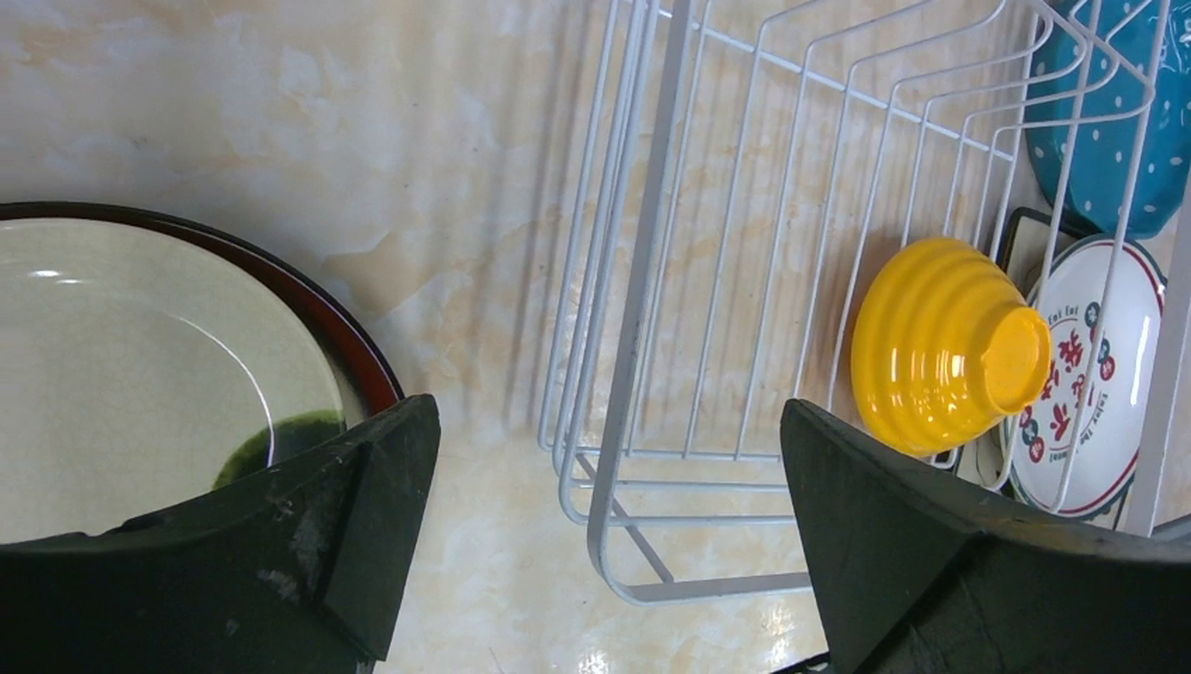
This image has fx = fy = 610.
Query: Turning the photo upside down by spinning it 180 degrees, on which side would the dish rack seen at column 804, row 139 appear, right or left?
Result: left
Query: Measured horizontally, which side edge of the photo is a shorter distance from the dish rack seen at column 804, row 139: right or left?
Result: right
